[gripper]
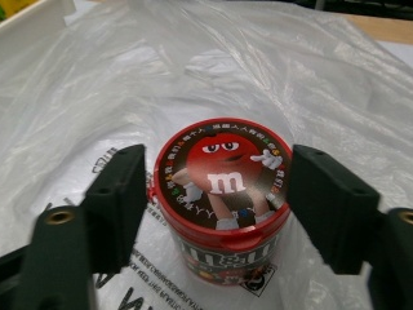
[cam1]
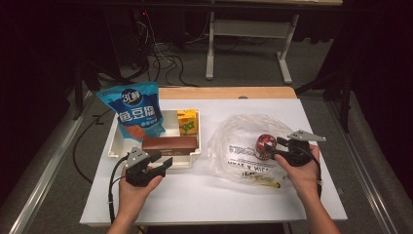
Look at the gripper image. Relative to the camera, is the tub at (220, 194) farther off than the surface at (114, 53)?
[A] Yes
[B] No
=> B
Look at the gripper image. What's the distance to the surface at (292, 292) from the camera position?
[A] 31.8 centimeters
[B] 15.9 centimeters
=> B
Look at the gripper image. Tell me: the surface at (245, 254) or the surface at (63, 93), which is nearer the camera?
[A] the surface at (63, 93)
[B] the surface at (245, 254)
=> B
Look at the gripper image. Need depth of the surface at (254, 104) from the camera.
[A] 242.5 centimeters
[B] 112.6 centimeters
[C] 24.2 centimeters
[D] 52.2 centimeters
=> C
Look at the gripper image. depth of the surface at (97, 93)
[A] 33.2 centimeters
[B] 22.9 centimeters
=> B
